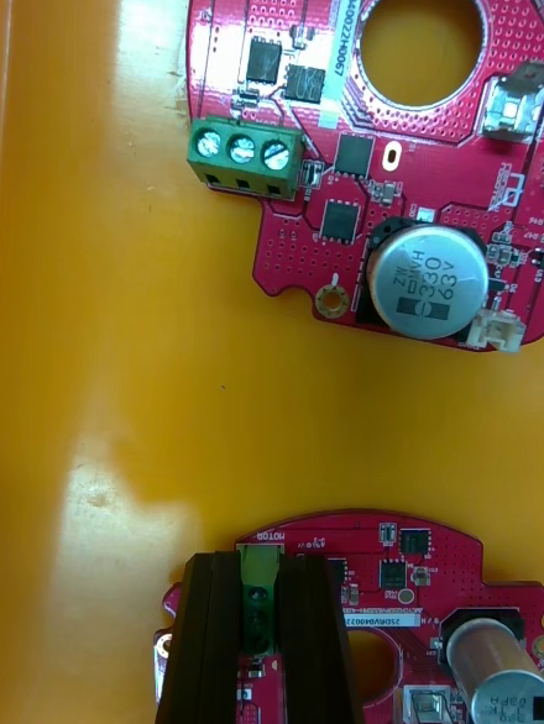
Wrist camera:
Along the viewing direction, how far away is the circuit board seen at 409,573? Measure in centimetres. About 11 cm.
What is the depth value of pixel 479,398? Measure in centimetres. About 10 cm.
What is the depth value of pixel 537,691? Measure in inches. About 4 in.
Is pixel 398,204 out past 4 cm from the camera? Yes.
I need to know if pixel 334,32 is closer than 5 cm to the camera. No.
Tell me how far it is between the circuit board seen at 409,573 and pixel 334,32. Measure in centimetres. About 10 cm.
